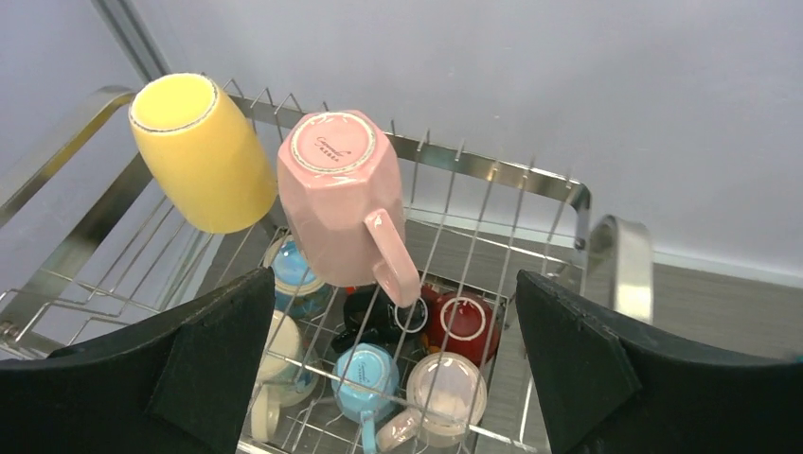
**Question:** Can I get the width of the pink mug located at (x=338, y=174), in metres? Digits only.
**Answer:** 0.070

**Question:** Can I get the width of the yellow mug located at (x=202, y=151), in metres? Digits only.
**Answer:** 0.074

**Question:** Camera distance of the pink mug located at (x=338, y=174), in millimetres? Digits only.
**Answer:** 220

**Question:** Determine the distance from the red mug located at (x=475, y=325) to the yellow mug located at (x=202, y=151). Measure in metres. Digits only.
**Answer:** 0.370

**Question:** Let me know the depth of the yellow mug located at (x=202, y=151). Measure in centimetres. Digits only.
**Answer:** 26.5

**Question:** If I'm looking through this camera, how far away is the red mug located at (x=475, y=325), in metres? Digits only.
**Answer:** 0.508

